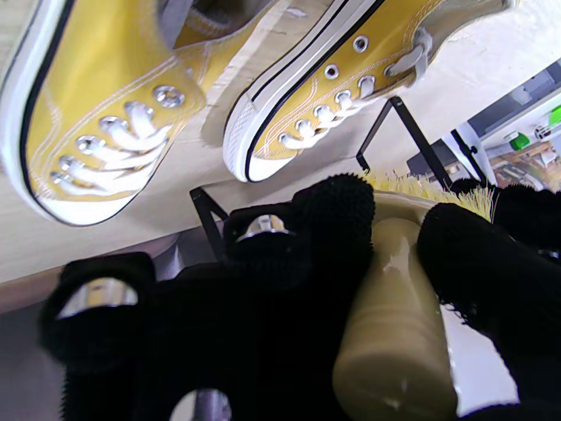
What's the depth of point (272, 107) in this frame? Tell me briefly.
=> Depth: 0.230 m.
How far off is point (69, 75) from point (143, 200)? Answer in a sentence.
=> My estimate is 0.233 m.
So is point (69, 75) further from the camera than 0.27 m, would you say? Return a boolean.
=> false
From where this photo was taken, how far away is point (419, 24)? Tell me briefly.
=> Maybe 0.178 m.
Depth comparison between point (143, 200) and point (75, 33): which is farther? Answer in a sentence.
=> Point (143, 200) is the more distant one.
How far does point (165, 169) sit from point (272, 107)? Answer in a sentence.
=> That's roughly 0.127 m.
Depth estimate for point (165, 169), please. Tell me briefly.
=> 0.296 m.
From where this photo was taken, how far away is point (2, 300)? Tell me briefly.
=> Approximately 0.381 m.
